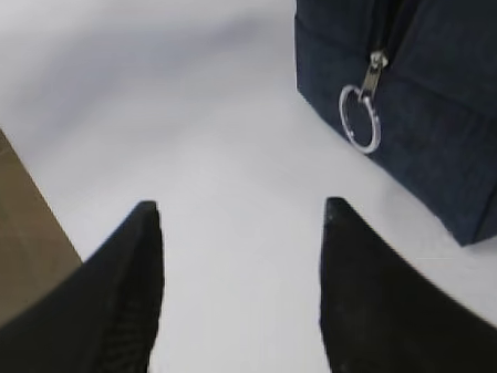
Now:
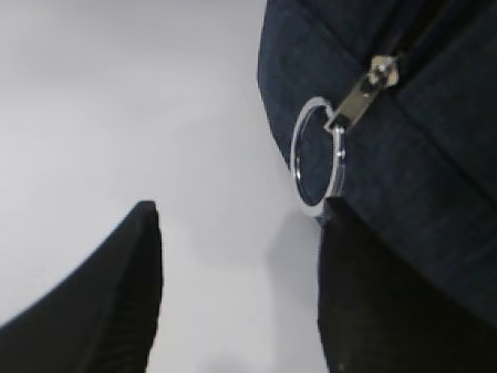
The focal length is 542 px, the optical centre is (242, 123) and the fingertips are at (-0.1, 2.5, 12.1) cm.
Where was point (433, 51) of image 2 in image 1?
[400, 38]
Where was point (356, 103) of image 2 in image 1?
[371, 80]
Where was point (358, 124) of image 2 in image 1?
[376, 92]
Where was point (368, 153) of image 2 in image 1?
[386, 105]
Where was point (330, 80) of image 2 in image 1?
[350, 74]
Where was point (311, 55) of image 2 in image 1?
[334, 65]
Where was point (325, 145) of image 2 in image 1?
[361, 111]
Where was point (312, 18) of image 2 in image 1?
[328, 44]
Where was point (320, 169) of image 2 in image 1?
[364, 126]
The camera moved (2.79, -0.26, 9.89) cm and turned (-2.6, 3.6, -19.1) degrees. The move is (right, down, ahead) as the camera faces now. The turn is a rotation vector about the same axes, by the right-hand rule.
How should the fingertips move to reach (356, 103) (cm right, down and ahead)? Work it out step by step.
In image 1: (371, 80)
Lens distortion: too large to triangulate
Depth ≈ 13.3 cm
Right of the camera = (x − centre x) × depth ÷ focal length = (356 − 242) × 13.3 ÷ 542 = 2.8 cm
Down from the camera = (y − centre y) × depth ÷ focal length = (103 − 123) × 13.3 ÷ 542 = -0.5 cm
From the fingertips = (right, down, depth) − fingertips = (2.8, -0.5, 13.3) − (-0.1, 2.5, 12.1) = (2.9, -3.0, 1.2) cm
Between the fingers? no
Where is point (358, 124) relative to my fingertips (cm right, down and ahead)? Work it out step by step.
In image 1: (376, 92)
Lens distortion: too large to triangulate
Depth ≈ 14.4 cm
Right of the camera = (x − centre x) × depth ÷ focal length = (358 − 242) × 14.4 ÷ 542 = 3.1 cm
Down from the camera = (y − centre y) × depth ÷ focal length = (124 − 123) × 14.4 ÷ 542 = 0.0 cm
From the fingertips = (right, down, depth) − fingertips = (3.1, 0.0, 14.4) − (-0.1, 2.5, 12.1) = (3.2, -2.5, 2.3) cm
Between the fingers? no
